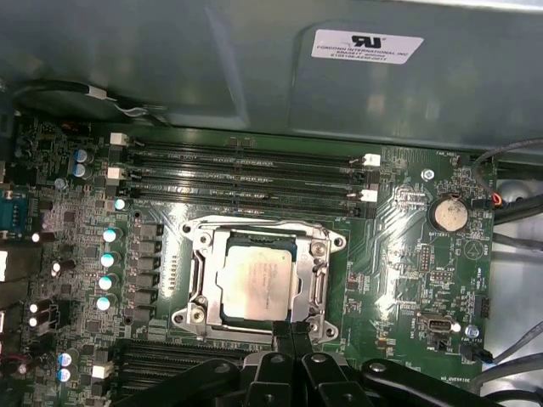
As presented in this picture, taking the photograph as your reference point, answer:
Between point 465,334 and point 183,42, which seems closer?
point 183,42

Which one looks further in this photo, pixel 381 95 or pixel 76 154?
pixel 76 154

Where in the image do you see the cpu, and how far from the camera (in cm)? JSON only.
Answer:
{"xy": [258, 284], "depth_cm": 20.0}

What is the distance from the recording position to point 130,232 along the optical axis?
0.208 metres

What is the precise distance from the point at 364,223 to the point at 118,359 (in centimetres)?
16.9

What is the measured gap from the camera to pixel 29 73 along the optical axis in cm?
14.8

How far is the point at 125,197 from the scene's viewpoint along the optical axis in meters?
0.201

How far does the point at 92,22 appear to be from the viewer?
0.103 meters

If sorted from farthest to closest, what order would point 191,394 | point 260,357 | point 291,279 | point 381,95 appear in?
point 291,279, point 381,95, point 260,357, point 191,394

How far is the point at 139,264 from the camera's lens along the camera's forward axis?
201 millimetres

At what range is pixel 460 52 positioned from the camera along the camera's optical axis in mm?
97

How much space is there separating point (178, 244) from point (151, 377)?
8.3 cm

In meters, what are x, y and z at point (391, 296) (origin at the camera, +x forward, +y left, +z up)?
(0.208, -0.074, -0.058)

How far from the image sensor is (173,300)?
0.680ft

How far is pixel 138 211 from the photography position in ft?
0.685

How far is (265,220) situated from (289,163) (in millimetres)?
38

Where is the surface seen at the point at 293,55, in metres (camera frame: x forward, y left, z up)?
(0.110, -0.007, 0.048)

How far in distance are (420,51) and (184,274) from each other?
0.170 metres
